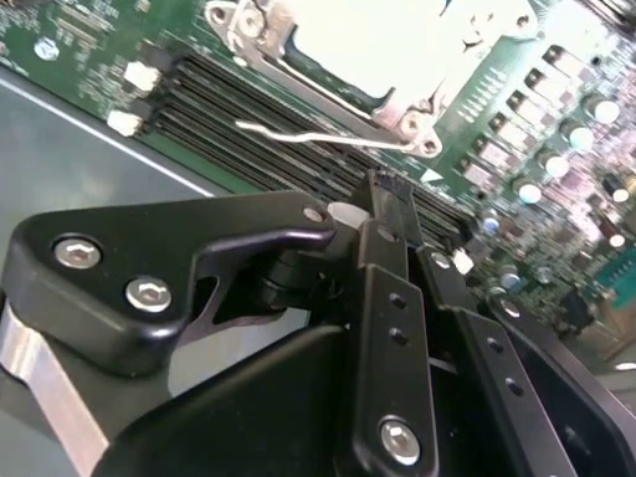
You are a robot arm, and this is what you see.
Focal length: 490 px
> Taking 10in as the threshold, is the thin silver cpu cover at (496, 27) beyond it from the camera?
No.
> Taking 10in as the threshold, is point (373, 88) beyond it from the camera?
No.
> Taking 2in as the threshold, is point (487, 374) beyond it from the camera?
Yes.
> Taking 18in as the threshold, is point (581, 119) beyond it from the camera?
No.
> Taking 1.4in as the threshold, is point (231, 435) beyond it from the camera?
Yes.
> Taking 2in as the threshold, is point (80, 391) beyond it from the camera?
Yes.
